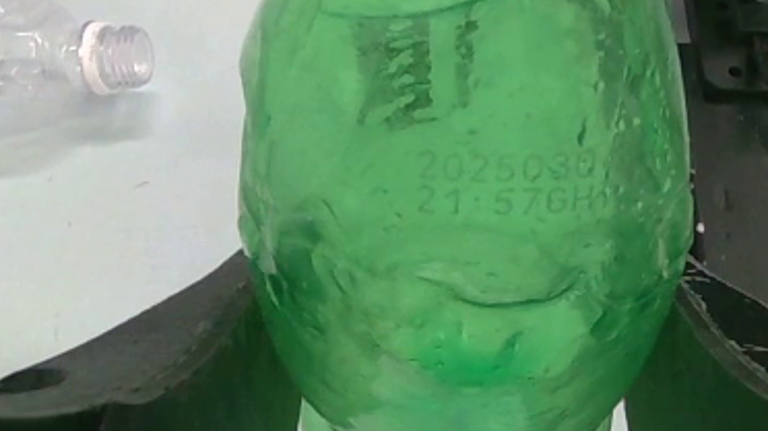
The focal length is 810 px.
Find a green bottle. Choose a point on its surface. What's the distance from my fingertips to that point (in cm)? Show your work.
Where the fingertips would meet: pixel (467, 233), depth ≈ 14.9 cm
Green bottle: pixel (467, 168), depth ≈ 8.2 cm
Ahead = object depth - fingertip depth = 8.2 - 14.9 = -6.7 cm
Right of the fingertips ≈ 0.1 cm
Down from the fingertips ≈ -1.5 cm
Straight-line distance = √(ahead² + right² + down²) = √((-6.7)² + 0.1² + (-1.5)²) = 6.9 cm
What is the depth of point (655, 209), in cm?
9.3
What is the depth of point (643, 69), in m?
0.087
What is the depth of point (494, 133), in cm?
8.1
